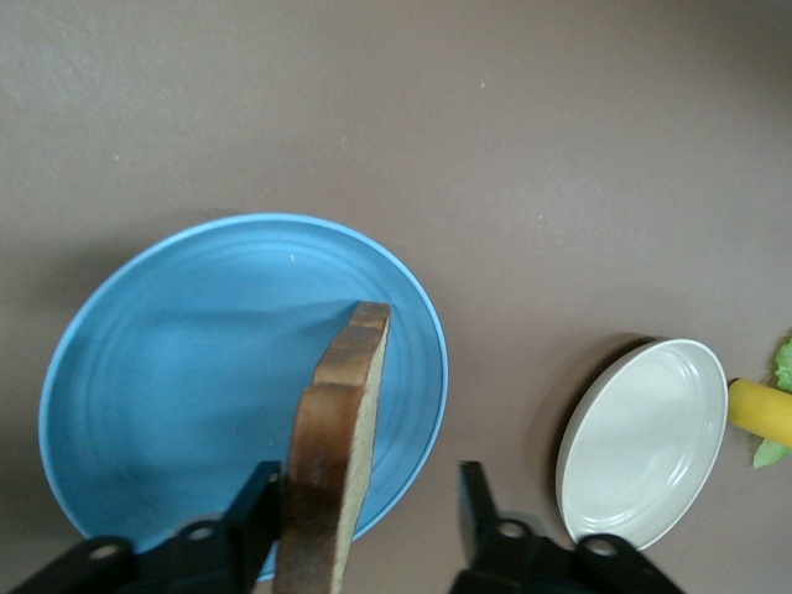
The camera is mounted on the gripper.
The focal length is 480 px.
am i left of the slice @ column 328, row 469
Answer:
nope
